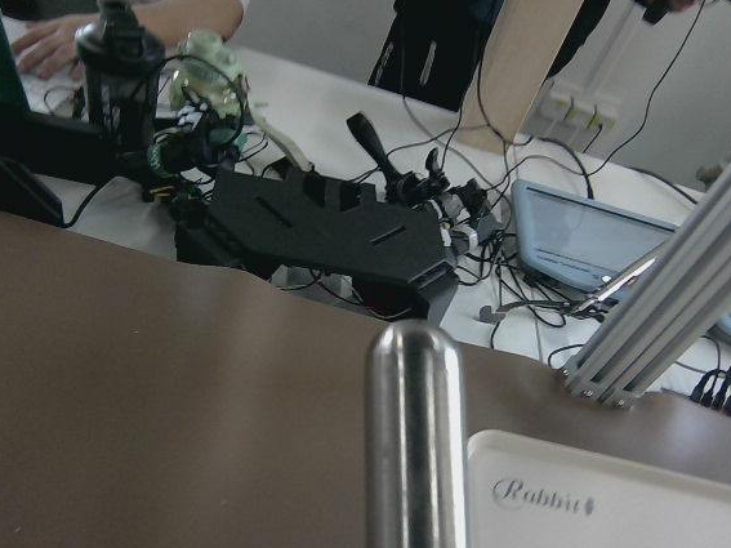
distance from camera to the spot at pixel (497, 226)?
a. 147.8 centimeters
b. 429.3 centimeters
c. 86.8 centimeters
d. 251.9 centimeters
c
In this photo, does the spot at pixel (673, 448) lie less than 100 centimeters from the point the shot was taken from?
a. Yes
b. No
a
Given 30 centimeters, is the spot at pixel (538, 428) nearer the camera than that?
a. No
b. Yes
a
